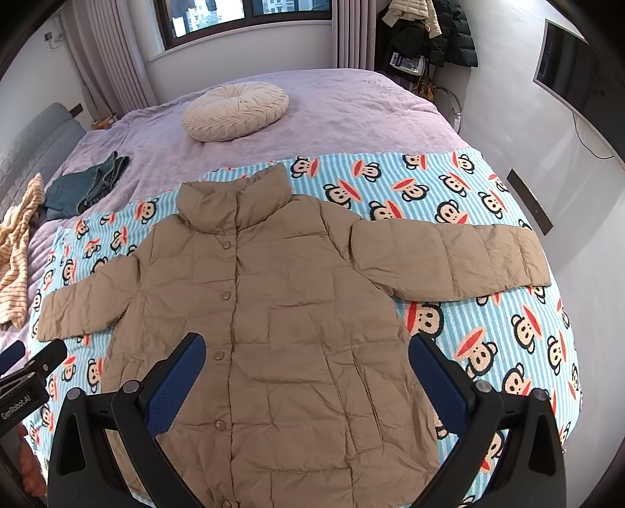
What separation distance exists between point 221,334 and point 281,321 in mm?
97

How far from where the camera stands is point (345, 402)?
0.937ft

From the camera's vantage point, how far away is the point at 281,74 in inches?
38.38

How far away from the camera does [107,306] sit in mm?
391

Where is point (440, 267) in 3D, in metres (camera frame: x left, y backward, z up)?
(-0.227, -0.362, -0.001)

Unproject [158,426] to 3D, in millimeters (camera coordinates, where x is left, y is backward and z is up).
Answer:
(55, -61, -59)

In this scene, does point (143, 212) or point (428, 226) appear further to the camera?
point (143, 212)

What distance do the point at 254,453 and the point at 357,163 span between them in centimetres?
60.1

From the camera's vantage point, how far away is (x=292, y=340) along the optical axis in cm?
33.8

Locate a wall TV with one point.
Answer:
(574, 74)

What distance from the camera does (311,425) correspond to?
272mm

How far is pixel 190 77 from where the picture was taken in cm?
119.5

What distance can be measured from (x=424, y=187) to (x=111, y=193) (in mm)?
958

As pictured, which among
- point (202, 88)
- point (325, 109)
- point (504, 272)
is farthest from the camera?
point (202, 88)

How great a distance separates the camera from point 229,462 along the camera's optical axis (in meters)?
0.241

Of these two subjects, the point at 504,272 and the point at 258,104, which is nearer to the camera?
the point at 504,272

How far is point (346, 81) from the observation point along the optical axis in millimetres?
847

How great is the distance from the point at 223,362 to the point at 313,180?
400 millimetres
